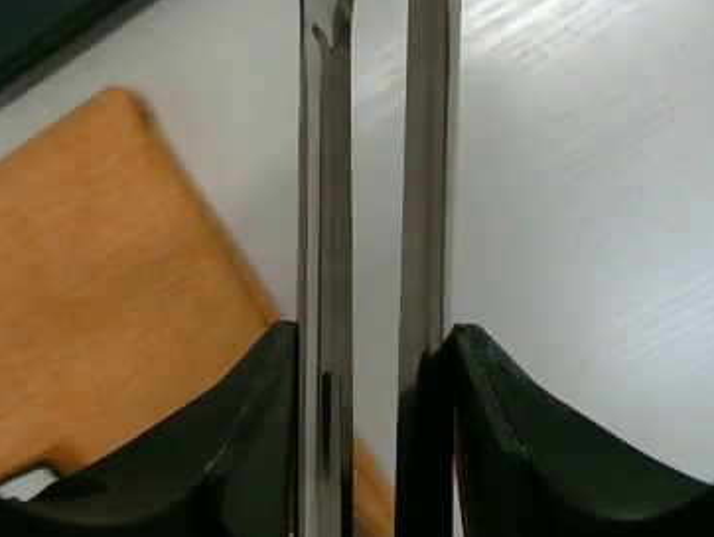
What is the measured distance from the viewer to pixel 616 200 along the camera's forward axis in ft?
1.025

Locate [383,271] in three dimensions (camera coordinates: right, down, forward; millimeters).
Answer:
(12, 1, 331)

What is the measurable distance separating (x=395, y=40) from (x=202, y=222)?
108 millimetres

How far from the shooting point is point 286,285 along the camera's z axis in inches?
13.28

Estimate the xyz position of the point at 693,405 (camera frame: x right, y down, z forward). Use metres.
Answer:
(0.144, 0.059, 0.328)

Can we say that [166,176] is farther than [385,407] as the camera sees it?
No

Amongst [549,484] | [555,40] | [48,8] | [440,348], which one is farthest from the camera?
[48,8]

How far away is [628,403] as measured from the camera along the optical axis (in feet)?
1.087

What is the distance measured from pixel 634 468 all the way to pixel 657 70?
257 millimetres

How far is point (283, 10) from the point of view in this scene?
313 millimetres

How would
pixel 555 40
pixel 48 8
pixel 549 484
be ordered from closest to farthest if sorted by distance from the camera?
pixel 549 484 → pixel 555 40 → pixel 48 8

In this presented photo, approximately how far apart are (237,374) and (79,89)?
25.3 centimetres

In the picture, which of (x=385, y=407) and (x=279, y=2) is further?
(x=385, y=407)

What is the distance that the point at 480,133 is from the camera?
31.3cm

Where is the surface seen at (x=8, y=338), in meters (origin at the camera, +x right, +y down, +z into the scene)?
(-0.152, 0.030, 0.346)

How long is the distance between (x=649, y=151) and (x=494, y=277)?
81 millimetres

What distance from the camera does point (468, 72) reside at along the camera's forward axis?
0.308 meters

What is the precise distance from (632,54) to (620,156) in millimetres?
41

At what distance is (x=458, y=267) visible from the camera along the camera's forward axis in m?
0.327

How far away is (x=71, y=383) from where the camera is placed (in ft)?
1.154

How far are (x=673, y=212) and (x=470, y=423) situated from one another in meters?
0.227

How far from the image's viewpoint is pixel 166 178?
1.033 ft

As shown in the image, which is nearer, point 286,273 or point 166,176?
point 166,176
